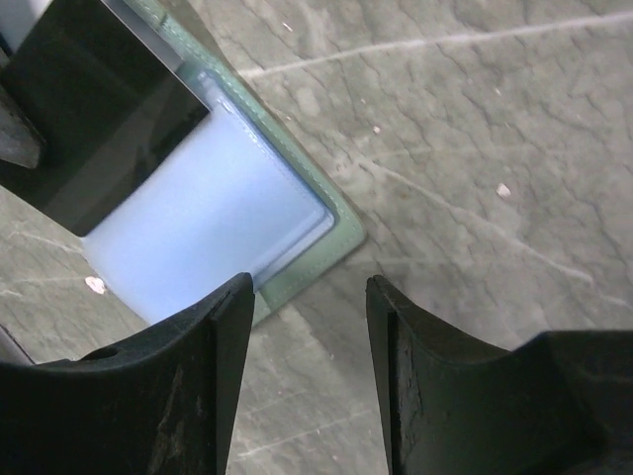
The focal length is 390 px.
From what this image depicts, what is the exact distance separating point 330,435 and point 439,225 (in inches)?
4.70

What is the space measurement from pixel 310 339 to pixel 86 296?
0.368 ft

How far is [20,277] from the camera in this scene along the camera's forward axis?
192mm

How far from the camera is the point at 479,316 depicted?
0.151 m

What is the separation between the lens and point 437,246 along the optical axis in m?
0.144

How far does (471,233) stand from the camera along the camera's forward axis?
140mm

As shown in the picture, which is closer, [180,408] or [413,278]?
[180,408]

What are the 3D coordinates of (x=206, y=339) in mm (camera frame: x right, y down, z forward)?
(-29, 26, 96)

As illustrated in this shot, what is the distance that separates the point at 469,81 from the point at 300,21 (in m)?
0.058

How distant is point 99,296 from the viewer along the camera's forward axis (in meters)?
0.186

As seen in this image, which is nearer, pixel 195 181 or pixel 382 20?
pixel 382 20

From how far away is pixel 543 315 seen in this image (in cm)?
14.6

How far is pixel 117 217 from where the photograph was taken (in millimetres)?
158

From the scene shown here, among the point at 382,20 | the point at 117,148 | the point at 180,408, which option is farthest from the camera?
the point at 117,148

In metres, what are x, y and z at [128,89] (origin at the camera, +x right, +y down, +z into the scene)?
(-0.067, -0.049, 0.131)

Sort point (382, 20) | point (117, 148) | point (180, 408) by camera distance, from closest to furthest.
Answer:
1. point (180, 408)
2. point (382, 20)
3. point (117, 148)

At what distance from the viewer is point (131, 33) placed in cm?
12.2

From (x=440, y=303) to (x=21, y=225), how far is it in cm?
19.2

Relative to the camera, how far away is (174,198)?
15.0cm

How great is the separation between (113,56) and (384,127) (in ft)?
0.303

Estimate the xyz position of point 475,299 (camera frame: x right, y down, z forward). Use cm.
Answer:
(5.8, 2.5, 14.9)

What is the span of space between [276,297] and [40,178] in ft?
0.335

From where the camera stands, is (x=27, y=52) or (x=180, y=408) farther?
(x=27, y=52)
